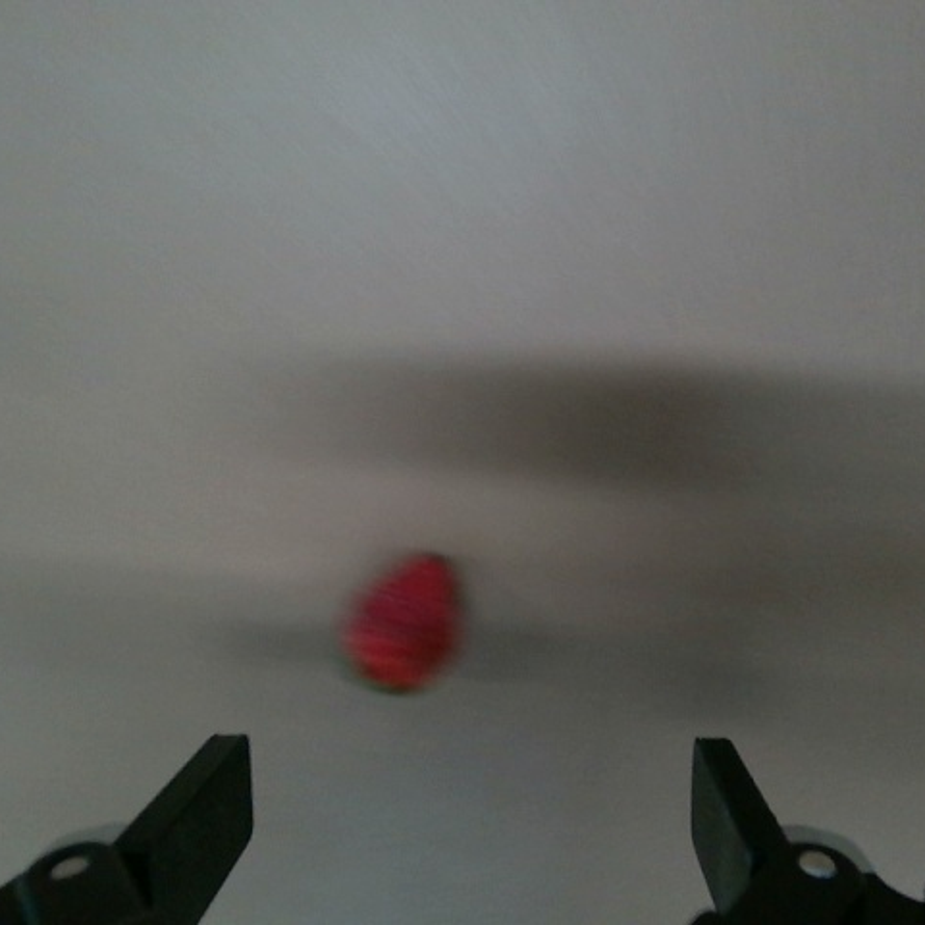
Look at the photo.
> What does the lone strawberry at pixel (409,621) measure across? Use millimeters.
Probably around 38 millimeters.
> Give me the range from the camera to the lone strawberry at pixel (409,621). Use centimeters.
It's about 20.1 centimeters away.
